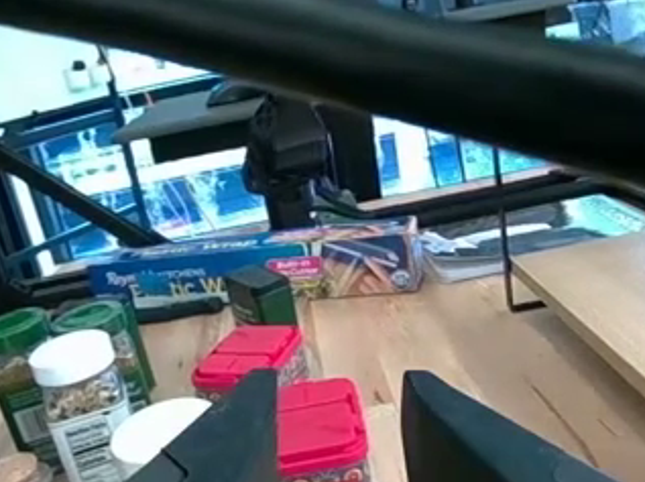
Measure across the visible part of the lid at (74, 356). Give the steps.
Physical size: about 4.1 cm
Endpoints: (34, 370), (111, 345)
Size in pixels = sqrt((111 - 34)^2 + (370 - 345)^2) = 81 px
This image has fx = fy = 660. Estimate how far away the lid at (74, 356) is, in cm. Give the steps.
Depth = focal length * physical size / size in pixels = 660 * 4.1 / 81 = 33.4 cm
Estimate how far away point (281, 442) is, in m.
0.281
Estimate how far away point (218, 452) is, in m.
0.074
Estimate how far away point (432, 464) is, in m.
0.088
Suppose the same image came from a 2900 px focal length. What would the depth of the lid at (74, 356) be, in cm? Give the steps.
Depth = focal length * physical size / size in pixels = 2900 * 4.1 / 81 = 146.8 cm
